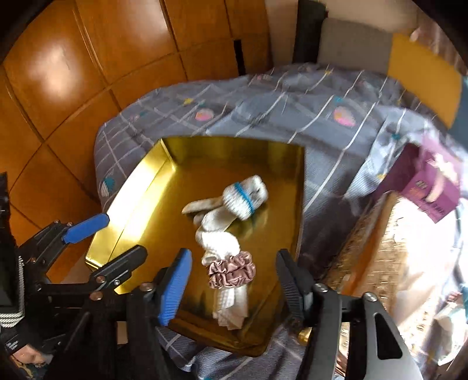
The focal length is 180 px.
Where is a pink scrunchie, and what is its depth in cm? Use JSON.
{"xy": [231, 270], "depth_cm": 16.9}
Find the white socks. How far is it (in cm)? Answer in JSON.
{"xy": [234, 202], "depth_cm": 22.1}
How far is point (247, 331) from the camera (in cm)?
16.8
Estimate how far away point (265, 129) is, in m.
0.362
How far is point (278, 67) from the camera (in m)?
0.635
